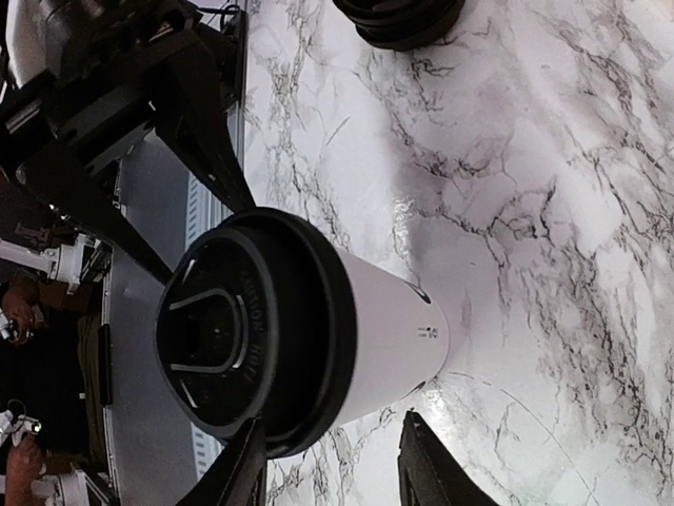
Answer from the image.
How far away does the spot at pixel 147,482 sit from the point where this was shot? It's roughly 0.42 m from the lens.
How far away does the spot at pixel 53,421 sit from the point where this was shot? It's roughly 0.70 m from the lens.
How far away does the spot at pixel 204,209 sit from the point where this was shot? It's roughly 0.40 m from the lens.
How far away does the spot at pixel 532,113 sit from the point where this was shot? It's roughly 0.17 m from the lens.
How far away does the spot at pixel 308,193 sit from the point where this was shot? It's roughly 0.28 m from the lens.
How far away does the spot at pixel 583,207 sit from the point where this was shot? It's roughly 0.15 m from the lens.
